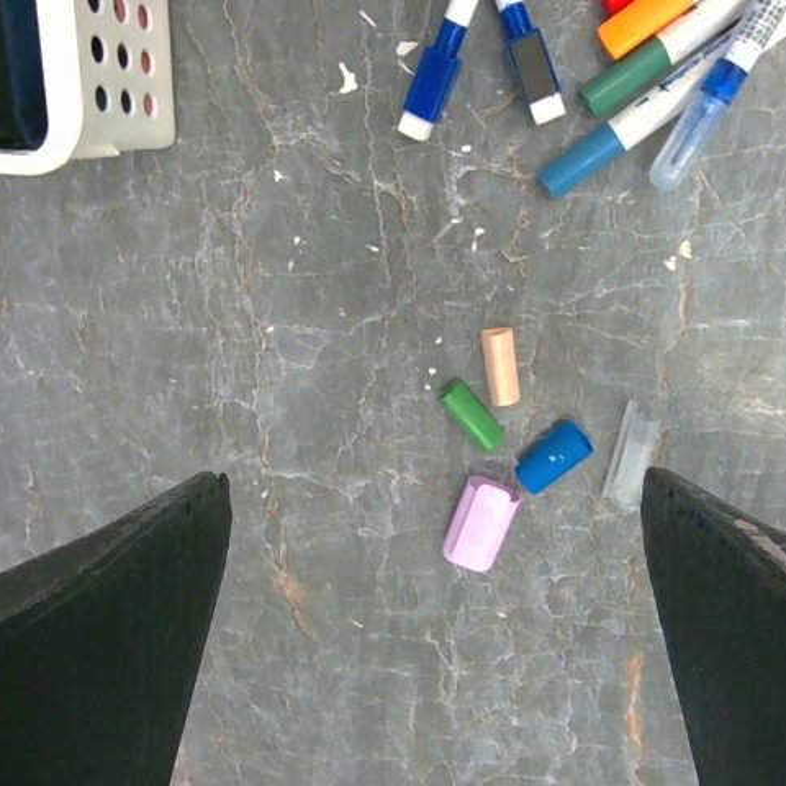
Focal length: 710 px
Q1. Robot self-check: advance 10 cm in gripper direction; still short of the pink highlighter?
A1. No.

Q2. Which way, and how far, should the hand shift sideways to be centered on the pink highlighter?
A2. Approximately 2.1 cm right.

